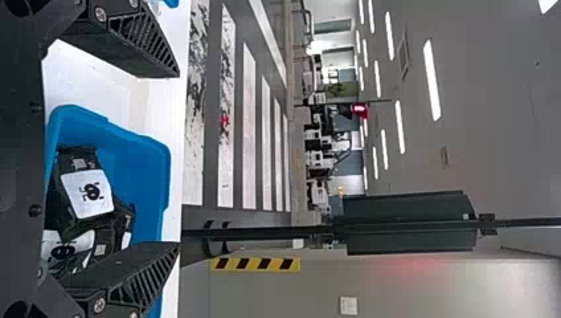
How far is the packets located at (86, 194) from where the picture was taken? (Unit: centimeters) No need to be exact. approximately 40 cm
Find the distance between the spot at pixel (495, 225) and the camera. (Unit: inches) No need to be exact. approximately 58 in
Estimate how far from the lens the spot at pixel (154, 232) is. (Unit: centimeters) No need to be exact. approximately 52 cm
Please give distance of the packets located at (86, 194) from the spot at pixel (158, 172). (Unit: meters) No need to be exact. approximately 0.15 m
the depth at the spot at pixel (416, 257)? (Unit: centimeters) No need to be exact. approximately 226 cm
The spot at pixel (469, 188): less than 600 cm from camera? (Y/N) Y
